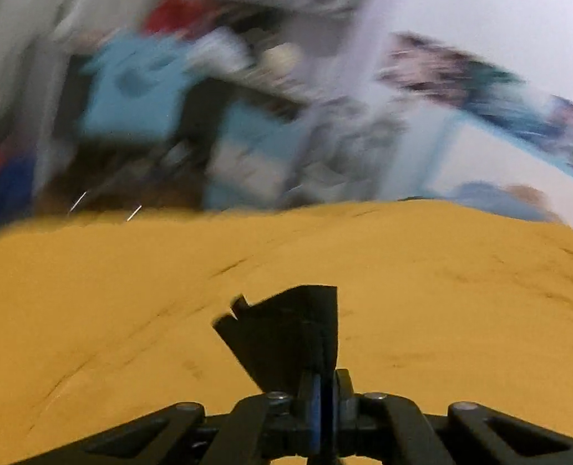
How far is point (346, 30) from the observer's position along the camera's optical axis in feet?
5.985

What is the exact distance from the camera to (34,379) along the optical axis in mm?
265

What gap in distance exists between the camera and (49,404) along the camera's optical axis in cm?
25.5

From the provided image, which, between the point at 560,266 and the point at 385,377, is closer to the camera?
the point at 385,377

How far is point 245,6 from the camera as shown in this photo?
232.8 centimetres

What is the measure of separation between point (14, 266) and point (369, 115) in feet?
5.100

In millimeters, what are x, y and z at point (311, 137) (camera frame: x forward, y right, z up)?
(1777, 103, 414)

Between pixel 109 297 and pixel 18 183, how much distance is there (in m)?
1.861

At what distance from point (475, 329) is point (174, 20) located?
2300 millimetres

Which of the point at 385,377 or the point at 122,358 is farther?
the point at 385,377

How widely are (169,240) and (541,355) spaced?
730 millimetres

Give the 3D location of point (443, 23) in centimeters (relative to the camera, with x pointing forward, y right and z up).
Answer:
(176.3, 73.6, 105.8)

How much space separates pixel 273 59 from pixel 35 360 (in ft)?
5.684

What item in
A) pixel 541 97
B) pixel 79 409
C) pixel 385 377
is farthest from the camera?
pixel 541 97

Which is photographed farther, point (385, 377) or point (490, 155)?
point (490, 155)

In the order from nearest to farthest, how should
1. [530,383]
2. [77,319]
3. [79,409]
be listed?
[79,409]
[77,319]
[530,383]

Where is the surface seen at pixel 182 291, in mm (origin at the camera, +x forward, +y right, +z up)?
(467, -121, -66)

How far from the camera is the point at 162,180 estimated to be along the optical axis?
91.75 inches

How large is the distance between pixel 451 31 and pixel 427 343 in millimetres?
1738

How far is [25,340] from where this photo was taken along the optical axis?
0.951 feet

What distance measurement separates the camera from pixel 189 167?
2.364 m

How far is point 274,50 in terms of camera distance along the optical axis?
5.788ft

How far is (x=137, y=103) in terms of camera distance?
1.594 meters
